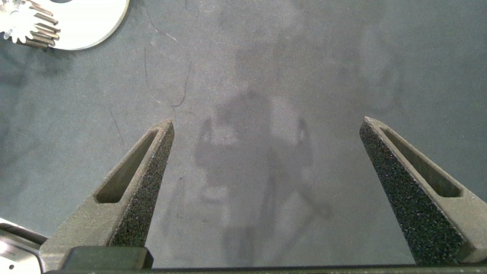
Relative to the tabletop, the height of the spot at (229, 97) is 0 mm.
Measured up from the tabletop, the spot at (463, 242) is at 210 mm.
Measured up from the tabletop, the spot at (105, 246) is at 212 mm.
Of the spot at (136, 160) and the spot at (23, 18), the spot at (136, 160) is higher.
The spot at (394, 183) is 179 mm above the tabletop.
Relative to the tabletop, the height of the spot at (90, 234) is 209 mm.
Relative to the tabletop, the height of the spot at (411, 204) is 190 mm.
